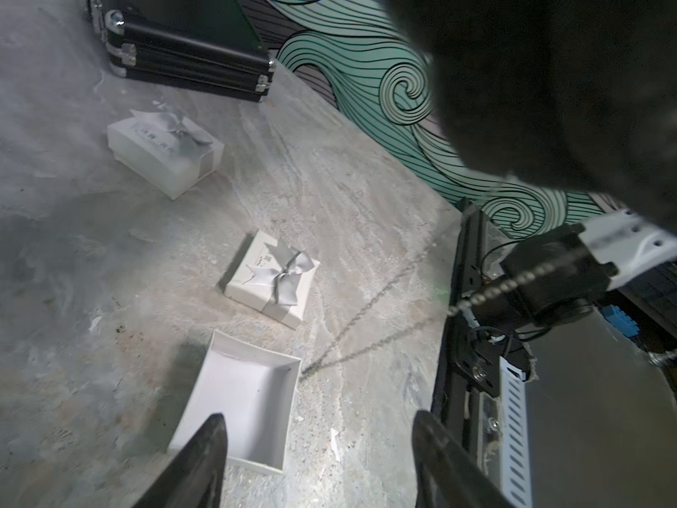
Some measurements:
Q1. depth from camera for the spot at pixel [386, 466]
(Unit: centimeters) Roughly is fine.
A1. It's about 24 cm away.

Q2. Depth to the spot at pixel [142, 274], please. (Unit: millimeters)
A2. Its depth is about 228 mm.

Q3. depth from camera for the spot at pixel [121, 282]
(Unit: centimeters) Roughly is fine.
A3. Roughly 22 cm.

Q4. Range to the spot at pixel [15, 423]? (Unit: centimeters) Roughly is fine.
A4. Estimated at 15 cm.

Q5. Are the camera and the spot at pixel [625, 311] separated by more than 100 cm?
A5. No.

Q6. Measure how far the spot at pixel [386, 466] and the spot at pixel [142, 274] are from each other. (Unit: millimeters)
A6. Straight line: 256 mm.

